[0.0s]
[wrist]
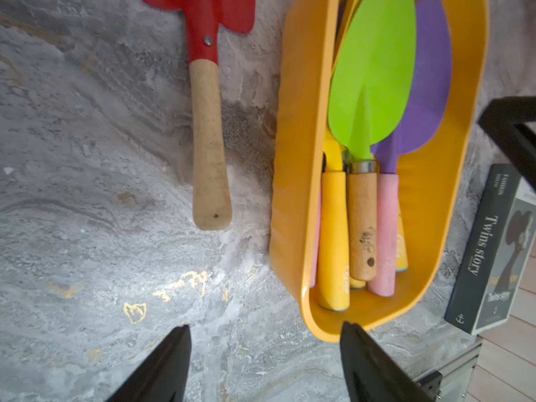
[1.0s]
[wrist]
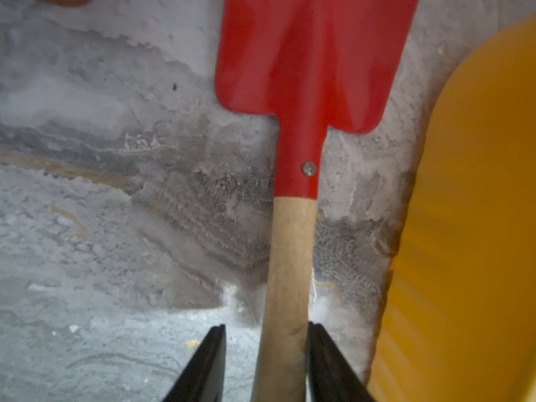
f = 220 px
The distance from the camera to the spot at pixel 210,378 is 68 millimetres.
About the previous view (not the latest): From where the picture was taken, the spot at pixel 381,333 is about 310 millimetres away.
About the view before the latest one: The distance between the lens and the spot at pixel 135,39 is 124 millimetres.
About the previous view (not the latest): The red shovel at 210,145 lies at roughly 123 millimetres from the camera.
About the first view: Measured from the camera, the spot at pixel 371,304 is 187 millimetres away.
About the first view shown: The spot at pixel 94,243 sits 131 millimetres from the camera.
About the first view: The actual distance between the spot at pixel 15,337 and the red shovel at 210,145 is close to 147 millimetres.
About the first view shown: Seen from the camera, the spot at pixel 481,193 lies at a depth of 379 millimetres.
